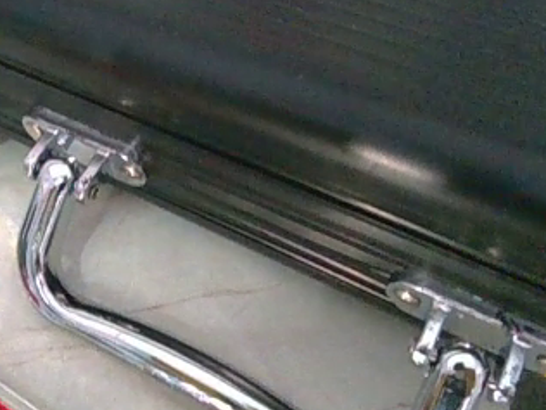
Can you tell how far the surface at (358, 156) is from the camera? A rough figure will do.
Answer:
12 cm
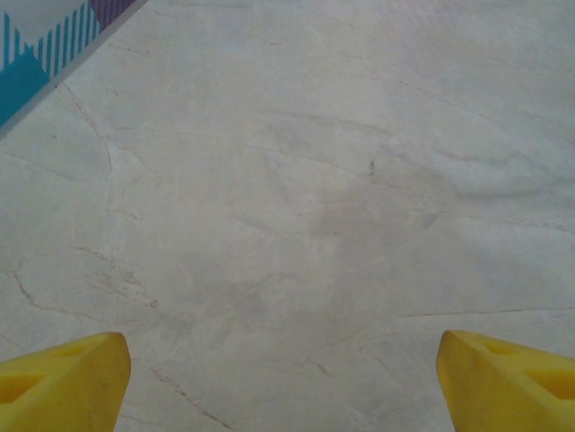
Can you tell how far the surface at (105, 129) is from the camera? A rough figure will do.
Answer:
22 cm
